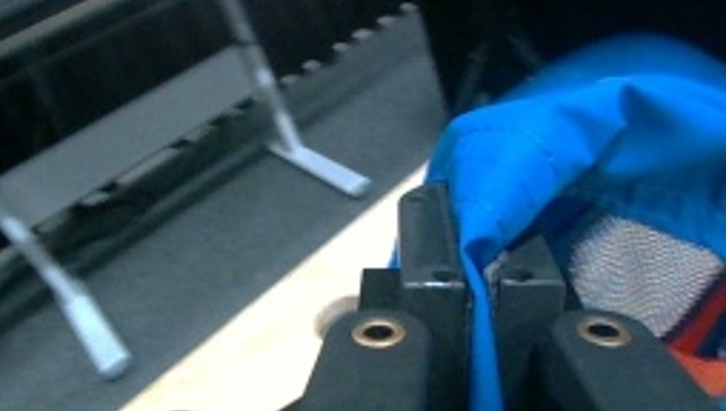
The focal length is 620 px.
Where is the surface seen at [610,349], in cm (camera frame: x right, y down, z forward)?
(2.8, 1.6, 6.9)

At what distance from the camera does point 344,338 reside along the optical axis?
0.07m

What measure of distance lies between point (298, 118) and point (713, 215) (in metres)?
2.14

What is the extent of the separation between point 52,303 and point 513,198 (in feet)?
6.27

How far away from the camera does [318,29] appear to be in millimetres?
2438

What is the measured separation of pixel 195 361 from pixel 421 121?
1.51 m

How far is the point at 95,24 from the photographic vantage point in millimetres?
1813

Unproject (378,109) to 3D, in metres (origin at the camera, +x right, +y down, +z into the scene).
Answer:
(0.055, -0.318, 2.069)

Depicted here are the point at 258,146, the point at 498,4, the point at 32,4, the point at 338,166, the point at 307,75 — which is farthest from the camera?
the point at 307,75

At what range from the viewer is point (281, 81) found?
95.47 inches

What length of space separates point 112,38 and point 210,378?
5.432ft

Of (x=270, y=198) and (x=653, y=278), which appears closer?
(x=653, y=278)

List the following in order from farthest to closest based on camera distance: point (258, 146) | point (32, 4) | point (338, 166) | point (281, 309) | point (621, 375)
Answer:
point (258, 146) → point (338, 166) → point (32, 4) → point (281, 309) → point (621, 375)

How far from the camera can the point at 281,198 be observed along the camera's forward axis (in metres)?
1.83

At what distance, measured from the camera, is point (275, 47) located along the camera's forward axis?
92.68 inches

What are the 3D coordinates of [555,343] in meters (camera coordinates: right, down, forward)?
(0.023, 0.016, 0.072)

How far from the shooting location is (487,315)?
0.08m

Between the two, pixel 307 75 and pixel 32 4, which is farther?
pixel 307 75

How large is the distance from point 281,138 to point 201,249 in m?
0.42

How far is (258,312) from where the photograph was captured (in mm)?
527

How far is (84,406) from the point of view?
1.41 metres

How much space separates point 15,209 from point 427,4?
111.7 centimetres

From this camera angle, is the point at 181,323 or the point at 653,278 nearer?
the point at 653,278
